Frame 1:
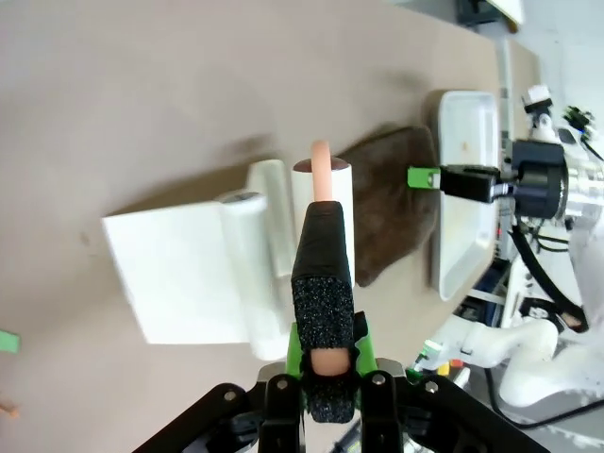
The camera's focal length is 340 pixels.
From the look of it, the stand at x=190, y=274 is 0.208 m from the camera.
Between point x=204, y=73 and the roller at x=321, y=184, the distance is 0.134 m.
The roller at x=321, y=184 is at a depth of 0.178 m.
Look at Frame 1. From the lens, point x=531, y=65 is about 1.758 m away.
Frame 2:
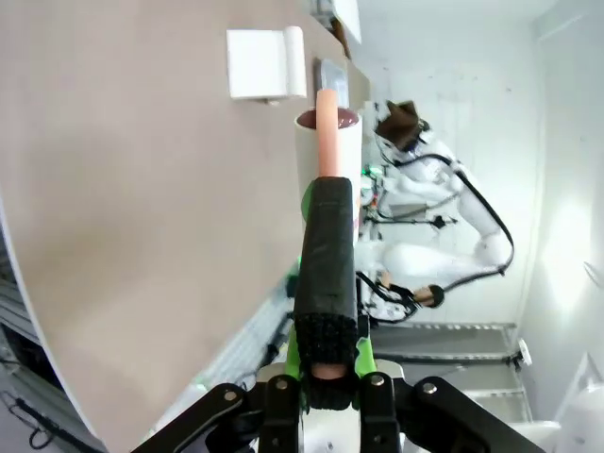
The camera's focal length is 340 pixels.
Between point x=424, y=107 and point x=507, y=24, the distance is 1.432 m.
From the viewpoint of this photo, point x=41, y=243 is 0.199 m away.
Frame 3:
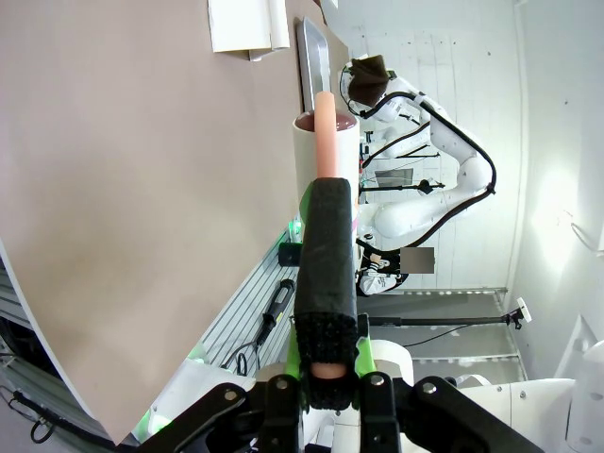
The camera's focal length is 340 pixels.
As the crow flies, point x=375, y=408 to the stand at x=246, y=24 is 0.480 m.
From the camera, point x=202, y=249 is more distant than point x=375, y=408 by 0.315 m.
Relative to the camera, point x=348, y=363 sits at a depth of 0.109 m.
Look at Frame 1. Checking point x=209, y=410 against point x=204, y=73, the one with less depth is point x=209, y=410.
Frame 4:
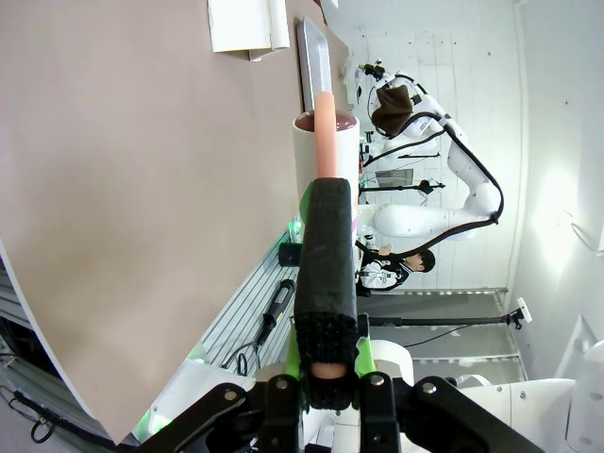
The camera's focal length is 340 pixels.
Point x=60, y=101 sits 0.199 m from the camera.
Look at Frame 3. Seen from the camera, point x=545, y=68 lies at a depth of 2.395 m.
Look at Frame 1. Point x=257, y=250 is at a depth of 0.184 m.
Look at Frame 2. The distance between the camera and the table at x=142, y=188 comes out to 0.304 m.
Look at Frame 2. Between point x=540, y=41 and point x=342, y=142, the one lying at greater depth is point x=540, y=41.
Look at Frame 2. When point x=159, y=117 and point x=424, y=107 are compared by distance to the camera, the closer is point x=159, y=117.
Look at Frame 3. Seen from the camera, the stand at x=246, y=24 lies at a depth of 0.413 m.
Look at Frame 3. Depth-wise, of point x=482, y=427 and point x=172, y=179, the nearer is point x=482, y=427.
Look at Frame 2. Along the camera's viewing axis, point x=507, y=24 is 2.755 m out.
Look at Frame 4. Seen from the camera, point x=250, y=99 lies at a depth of 0.533 m.
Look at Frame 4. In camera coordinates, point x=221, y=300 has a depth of 0.441 m.
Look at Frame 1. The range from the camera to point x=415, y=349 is 0.593 m.
